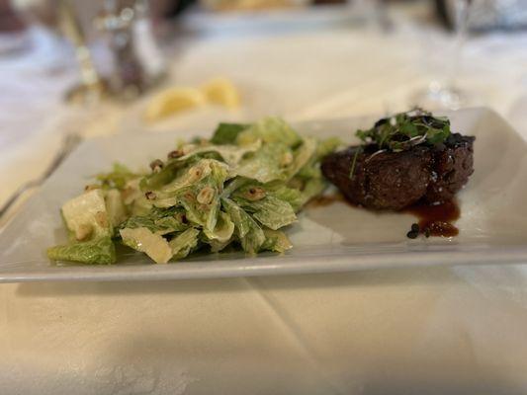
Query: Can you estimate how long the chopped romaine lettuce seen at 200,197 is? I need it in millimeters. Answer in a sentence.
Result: Tip to tip, the chopped romaine lettuce seen at 200,197 measures about 184 millimeters.
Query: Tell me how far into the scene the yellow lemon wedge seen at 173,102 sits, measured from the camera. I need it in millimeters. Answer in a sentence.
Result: The yellow lemon wedge seen at 173,102 sits 533 millimeters from the camera.
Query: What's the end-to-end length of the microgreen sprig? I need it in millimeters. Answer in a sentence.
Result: The true length of the microgreen sprig, not its pixel size, is 60 millimeters.
